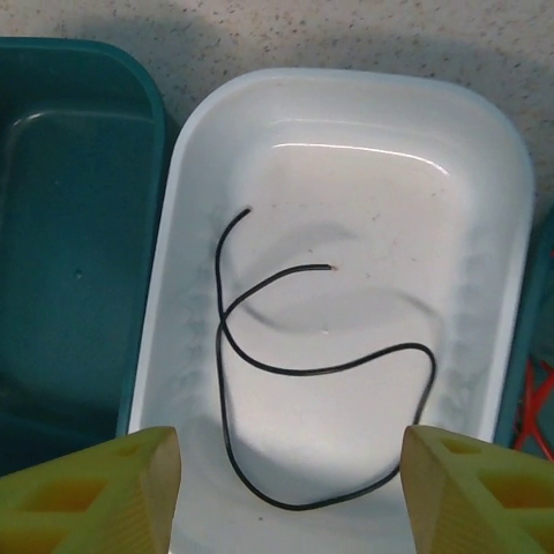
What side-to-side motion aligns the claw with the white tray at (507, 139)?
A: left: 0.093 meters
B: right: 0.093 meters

B

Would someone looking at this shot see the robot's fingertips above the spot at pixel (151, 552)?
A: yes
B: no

A

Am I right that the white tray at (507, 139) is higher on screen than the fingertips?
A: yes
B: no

A

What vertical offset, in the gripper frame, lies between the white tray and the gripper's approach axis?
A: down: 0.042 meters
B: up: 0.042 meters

B

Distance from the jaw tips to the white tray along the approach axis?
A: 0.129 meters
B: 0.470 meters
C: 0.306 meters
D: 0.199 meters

A

